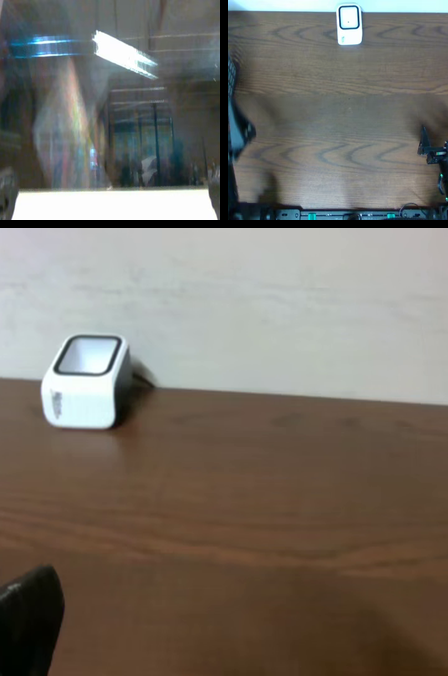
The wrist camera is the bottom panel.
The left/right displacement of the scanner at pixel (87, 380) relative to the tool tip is 0.203m left.
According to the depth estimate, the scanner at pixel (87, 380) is 0.475m from the camera.
